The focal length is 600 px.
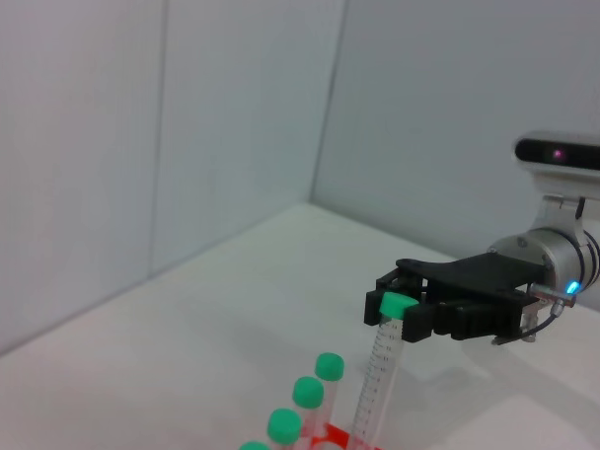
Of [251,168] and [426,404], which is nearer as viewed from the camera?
[426,404]

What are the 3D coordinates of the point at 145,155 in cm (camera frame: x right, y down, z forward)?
(-15.9, -7.2, 62.2)

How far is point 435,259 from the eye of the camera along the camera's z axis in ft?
2.851

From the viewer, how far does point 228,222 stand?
0.809 meters

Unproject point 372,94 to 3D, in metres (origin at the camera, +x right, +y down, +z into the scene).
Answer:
(0.106, -0.192, 0.882)

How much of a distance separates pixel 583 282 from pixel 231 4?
17.51 inches

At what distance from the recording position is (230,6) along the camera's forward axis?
64.9 centimetres

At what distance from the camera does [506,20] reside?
0.769 m

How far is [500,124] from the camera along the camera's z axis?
0.812m

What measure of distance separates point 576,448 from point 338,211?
50.2 centimetres

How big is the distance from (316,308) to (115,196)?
0.259 m

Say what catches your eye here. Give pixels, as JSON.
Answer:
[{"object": "tube", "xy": [376, 384]}]

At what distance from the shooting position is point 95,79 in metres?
0.531

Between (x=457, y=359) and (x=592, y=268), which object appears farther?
(x=457, y=359)

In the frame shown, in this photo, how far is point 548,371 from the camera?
67.5 centimetres

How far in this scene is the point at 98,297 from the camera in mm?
641

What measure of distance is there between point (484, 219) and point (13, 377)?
630 millimetres

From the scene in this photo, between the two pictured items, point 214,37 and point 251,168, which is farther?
point 251,168
